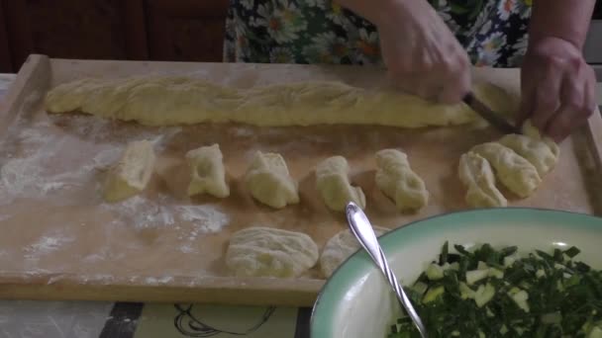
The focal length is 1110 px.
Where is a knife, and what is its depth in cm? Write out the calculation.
Pixel: (490, 115)
Endpoints: (464, 96), (522, 132)
Apparent span = √((522 - 464)² + (132 - 96)²) = 68 px
Real span ≈ 8.4 cm
Distance = focal length · real span / apparent span = 1110 · 8.4 / 68 = 137.1 cm
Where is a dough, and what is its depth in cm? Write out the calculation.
Pixel: (255, 104)
Endpoints: (46, 100), (505, 108)
Apparent span = √((505 - 46)² + (108 - 100)²) = 459 px
Real span ≈ 57.4 cm
Distance = focal length · real span / apparent span = 1110 · 57.4 / 459 = 138.8 cm
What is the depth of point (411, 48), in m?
1.308
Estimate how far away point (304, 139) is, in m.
1.361
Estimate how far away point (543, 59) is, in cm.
139.2
